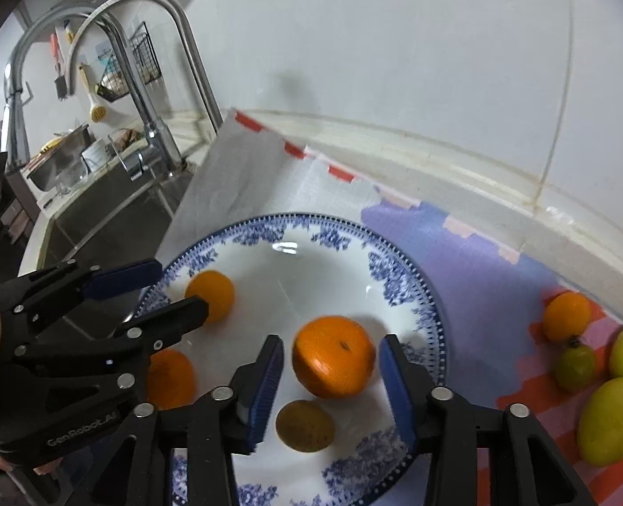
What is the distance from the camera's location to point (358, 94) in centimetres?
19.7

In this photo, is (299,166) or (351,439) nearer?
(351,439)

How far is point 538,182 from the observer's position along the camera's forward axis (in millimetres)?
128

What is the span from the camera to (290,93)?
25.1cm

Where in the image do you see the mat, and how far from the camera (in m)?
[478,282], 0.154 m

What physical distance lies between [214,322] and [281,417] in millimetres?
90

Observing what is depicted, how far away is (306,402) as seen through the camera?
4.62 inches

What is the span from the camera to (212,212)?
220 mm

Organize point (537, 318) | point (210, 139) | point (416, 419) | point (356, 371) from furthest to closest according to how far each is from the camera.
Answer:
point (210, 139) > point (537, 318) > point (356, 371) > point (416, 419)

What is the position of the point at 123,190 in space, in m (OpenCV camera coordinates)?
(-0.417, -0.142, 0.489)

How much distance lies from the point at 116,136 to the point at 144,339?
0.957m

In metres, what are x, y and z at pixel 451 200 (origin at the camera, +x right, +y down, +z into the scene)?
(0.102, -0.040, 0.181)

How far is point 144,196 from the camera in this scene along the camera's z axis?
417 mm

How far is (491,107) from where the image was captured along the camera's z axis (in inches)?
4.92

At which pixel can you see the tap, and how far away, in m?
(136, 75), 0.292 m

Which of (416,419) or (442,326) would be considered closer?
(416,419)

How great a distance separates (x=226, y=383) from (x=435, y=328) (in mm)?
126

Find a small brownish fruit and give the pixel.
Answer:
(305, 425)

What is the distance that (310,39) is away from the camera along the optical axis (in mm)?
184

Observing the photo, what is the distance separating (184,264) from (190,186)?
0.210 ft

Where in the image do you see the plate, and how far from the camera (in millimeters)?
(421, 305), 145 millimeters
